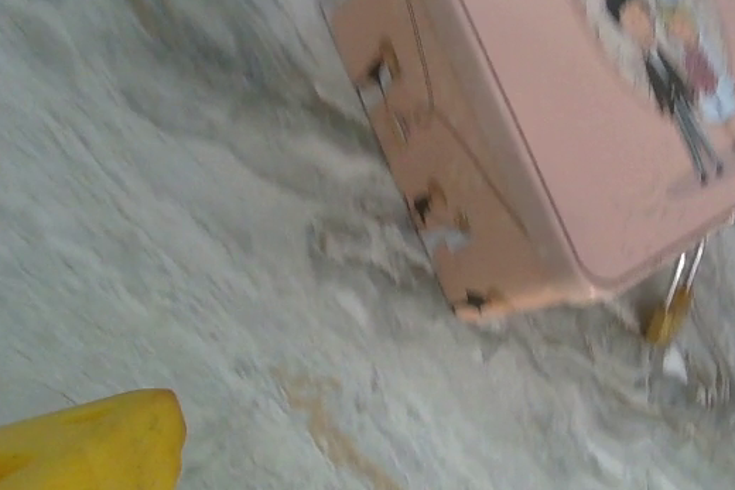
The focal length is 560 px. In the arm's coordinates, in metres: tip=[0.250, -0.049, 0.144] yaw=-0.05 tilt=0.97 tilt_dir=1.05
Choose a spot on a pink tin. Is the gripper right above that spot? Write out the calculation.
Pink tin: pixel (598, 81)
Where the gripper would land: (256, 422)
Error right in the image ≈ 0.095 m
Error up in the image ≈ 0.127 m
Image right, in the arm's axes = (cos(yaw), sin(yaw)) = (cos(-0.05), sin(-0.05)) = (0.999, -0.050)
Image up, in the arm's axes = (-sin(yaw), cos(yaw)) = (0.050, 0.999)
Move = error right · image right + error up · image up = 0.095 · (0.999, -0.050) + 0.127 · (0.050, 0.999) = (0.101, 0.122) m
Goal = tip + move = (0.250, -0.049) + (0.101, 0.122) = (0.351, 0.073) m
Distance to move = √(0.101² + 0.122²) = 0.158 m
Lined up (within 0.02 m)? 0.158 ≥ 0.02, so no
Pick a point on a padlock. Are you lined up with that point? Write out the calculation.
Padlock: pixel (666, 319)
Where the gripper would land: (256, 422)
Error right in the image ≈ 0.204 m
Error up in the image ≈ 0.053 m
Image right, in the arm's axes = (cos(yaw), sin(yaw)) = (cos(-0.05), sin(-0.05)) = (0.999, -0.050)
Image up, in the arm's axes = (-sin(yaw), cos(yaw)) = (0.050, 0.999)
Move = error right · image right + error up · image up = 0.204 · (0.999, -0.050) + 0.053 · (0.050, 0.999) = (0.206, 0.043) m
Goal = tip + move = (0.250, -0.049) + (0.206, 0.043) = (0.456, -0.006) m
Distance to move = √(0.206² + 0.043²) = 0.210 m
Lined up (within 0.02 m)? 0.210 ≥ 0.02, so no
